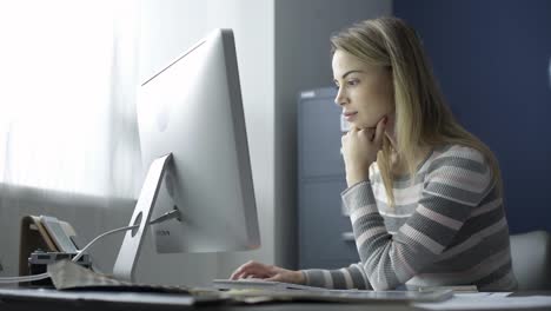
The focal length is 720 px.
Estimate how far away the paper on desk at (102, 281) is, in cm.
77.5
